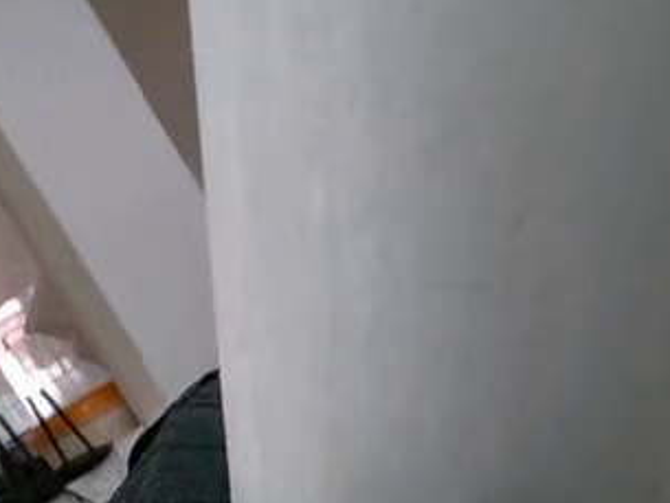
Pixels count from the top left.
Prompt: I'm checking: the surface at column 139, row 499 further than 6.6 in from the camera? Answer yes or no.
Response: No

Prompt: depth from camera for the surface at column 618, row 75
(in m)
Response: Around 0.05 m.

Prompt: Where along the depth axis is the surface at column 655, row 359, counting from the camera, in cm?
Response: The camera is 5 cm from the surface at column 655, row 359.

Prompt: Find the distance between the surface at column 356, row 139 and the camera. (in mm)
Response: 53 mm.

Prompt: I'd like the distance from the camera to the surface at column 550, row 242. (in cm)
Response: It's 5 cm away.

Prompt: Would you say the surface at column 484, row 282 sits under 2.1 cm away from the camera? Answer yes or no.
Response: No

